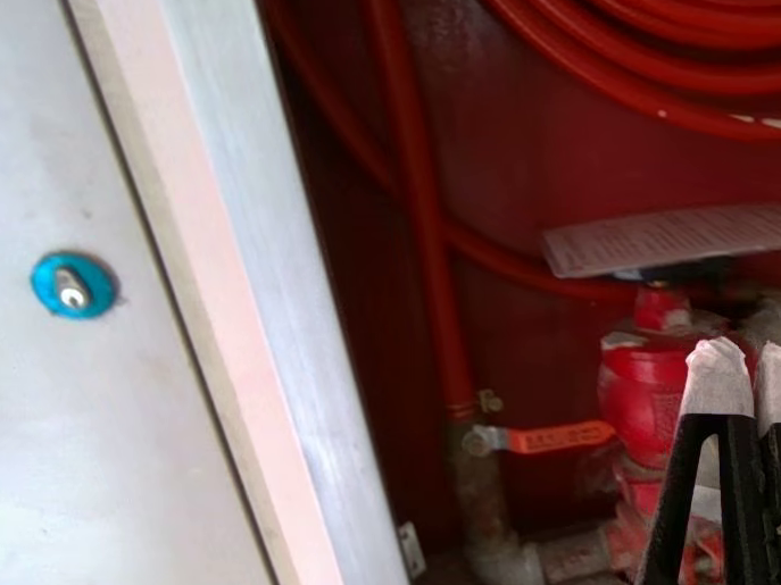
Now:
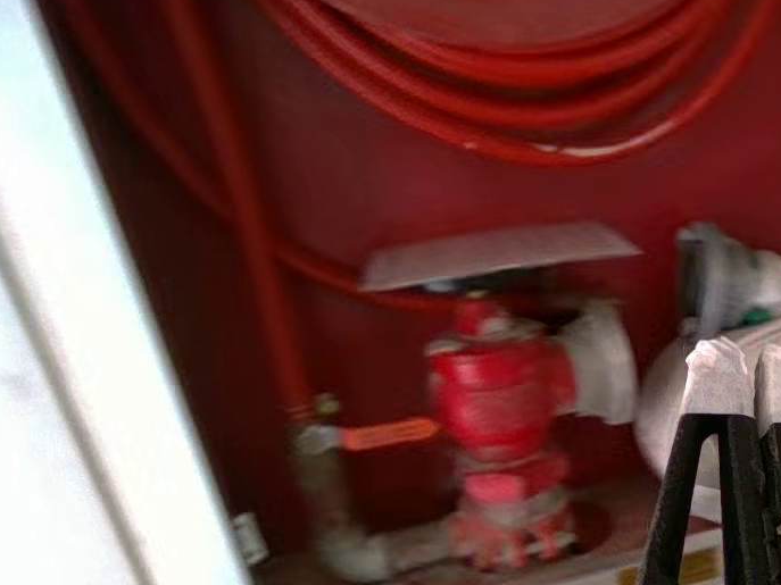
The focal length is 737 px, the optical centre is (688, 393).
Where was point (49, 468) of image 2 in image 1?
[187, 456]
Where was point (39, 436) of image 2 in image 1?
[179, 422]
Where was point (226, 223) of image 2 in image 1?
[391, 197]
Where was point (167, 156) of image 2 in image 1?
[336, 121]
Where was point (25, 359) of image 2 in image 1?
[170, 341]
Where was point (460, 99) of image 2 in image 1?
[659, 61]
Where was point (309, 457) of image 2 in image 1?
[472, 459]
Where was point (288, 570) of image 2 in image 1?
[440, 580]
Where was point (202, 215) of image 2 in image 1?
[366, 188]
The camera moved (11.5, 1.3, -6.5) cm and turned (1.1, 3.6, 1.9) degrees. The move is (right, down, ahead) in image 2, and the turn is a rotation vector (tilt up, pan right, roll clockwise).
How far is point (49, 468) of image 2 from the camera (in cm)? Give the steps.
Match in image 1: (187, 456)
Lens distortion: too large to triangulate
Estimated depth ≈ 65.6 cm
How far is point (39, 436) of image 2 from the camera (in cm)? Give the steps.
Match in image 1: (179, 422)
Lens distortion: too large to triangulate
Estimated depth ≈ 64.4 cm
